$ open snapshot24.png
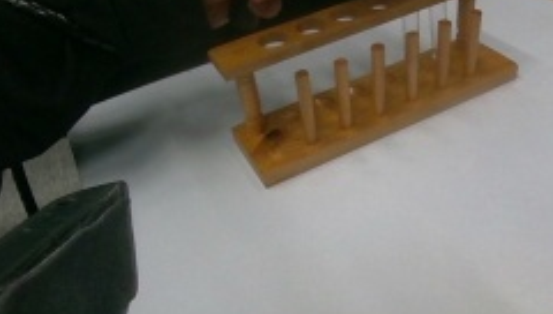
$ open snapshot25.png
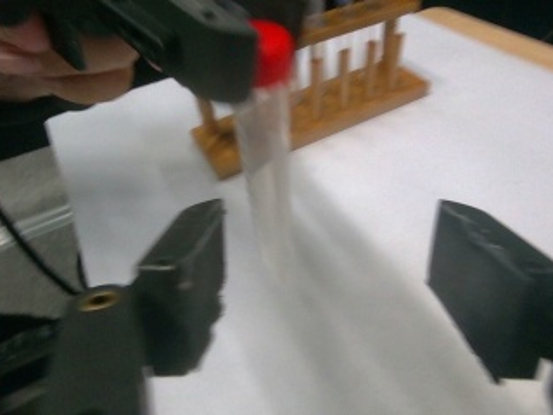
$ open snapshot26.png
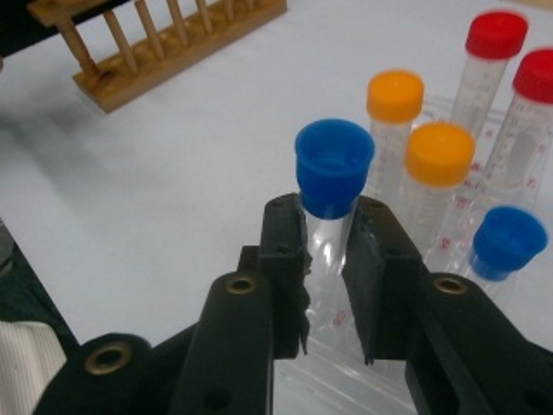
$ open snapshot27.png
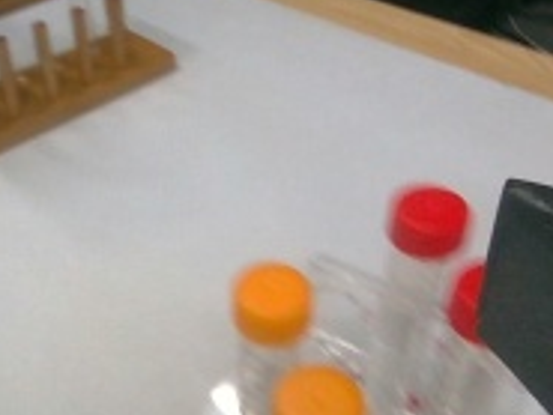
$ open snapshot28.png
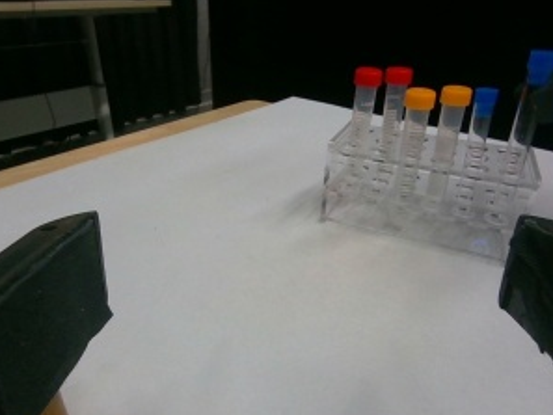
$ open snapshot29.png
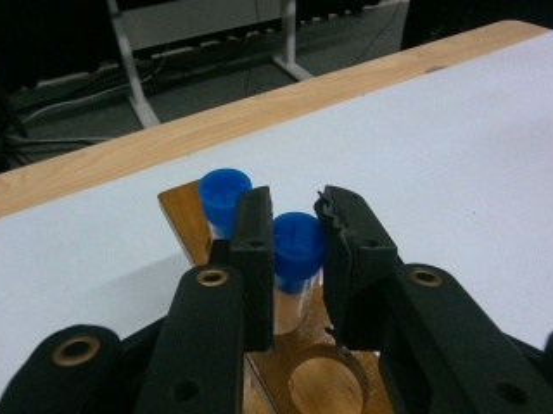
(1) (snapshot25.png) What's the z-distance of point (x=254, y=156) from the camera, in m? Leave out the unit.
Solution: 0.115
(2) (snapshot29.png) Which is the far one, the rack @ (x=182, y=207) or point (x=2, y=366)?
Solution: point (x=2, y=366)
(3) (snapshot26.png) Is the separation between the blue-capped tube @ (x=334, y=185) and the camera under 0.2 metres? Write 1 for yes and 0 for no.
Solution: 1
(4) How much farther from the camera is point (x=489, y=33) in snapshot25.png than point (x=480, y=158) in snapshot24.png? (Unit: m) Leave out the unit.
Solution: 0.165
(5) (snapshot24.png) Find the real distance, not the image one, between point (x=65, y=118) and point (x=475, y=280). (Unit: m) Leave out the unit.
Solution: 0.294
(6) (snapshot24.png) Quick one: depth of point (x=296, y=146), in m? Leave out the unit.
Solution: 0.376
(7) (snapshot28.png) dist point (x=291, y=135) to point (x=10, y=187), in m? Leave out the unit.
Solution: 0.346
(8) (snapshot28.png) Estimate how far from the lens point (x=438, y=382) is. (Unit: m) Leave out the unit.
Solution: 0.220
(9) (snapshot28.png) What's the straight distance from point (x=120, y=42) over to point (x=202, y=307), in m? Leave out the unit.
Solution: 2.300
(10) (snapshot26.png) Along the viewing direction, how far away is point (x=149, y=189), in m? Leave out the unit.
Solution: 0.292
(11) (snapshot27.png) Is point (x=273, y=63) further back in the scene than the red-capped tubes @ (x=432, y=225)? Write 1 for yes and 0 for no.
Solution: 1
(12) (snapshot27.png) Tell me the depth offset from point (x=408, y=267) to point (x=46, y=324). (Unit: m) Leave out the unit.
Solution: 0.110
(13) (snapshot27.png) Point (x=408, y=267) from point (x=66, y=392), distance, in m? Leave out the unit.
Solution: 0.166
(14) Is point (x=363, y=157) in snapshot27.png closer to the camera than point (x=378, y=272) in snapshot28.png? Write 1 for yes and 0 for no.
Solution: 0
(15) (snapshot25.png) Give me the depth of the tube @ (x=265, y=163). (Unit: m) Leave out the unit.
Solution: 0.116
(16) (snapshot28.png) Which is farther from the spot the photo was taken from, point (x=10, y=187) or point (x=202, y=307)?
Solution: point (x=10, y=187)
